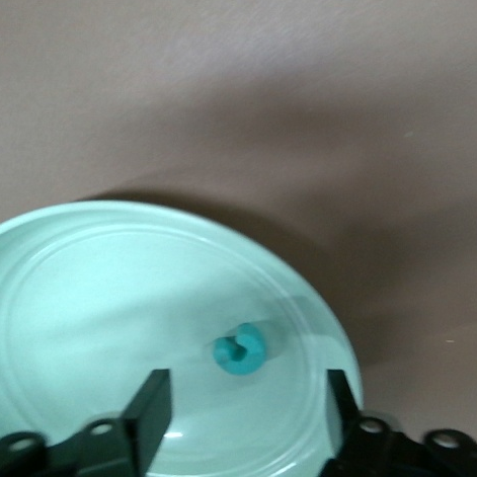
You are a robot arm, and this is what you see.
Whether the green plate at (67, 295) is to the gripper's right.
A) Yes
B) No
B)
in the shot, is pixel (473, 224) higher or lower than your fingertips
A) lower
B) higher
B)
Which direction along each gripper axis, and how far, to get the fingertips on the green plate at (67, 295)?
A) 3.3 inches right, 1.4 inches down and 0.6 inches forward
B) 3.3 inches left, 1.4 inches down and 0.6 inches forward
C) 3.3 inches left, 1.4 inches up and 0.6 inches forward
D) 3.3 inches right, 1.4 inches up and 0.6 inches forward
C)
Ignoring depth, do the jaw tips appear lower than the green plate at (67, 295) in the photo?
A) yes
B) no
A)
